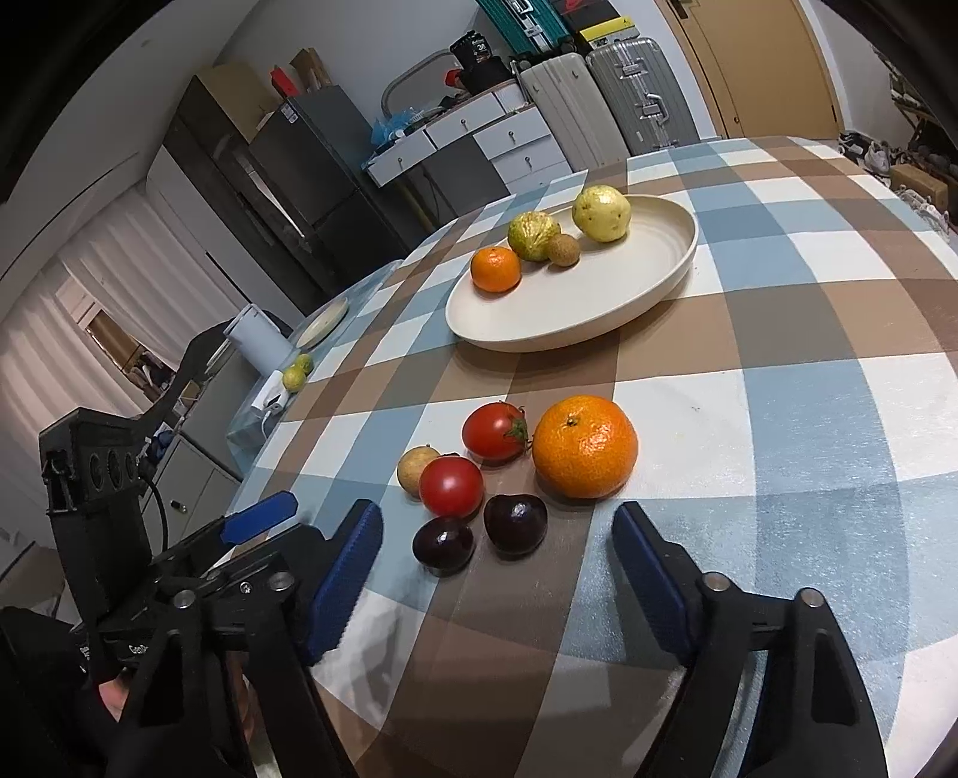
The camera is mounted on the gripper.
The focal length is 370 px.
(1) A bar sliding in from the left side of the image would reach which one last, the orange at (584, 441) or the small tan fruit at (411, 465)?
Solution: the orange
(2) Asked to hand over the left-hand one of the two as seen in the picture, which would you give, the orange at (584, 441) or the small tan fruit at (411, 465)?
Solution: the small tan fruit
